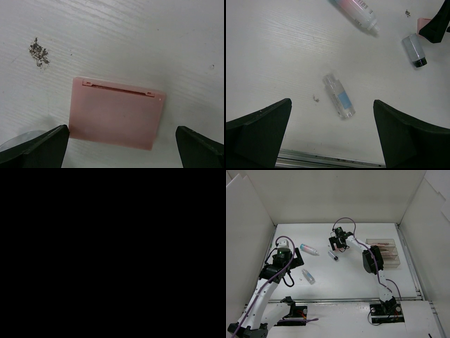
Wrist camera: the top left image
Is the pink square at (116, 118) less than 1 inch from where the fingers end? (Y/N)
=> Y
